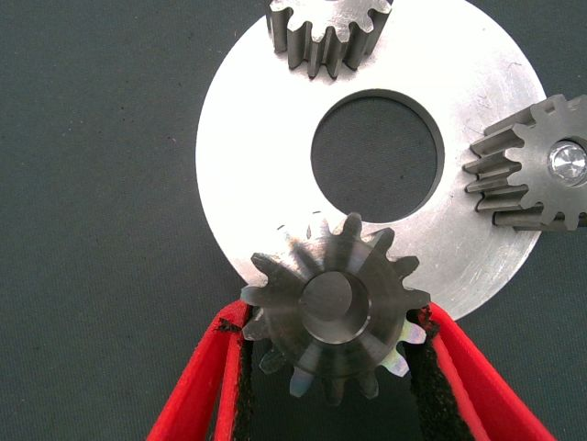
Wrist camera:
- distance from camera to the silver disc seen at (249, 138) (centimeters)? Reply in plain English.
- It's about 13.8cm away.
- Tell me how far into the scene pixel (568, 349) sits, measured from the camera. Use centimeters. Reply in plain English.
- Roughly 14.7cm from the viewpoint.
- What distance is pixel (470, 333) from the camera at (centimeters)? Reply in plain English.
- Roughly 14.5cm.
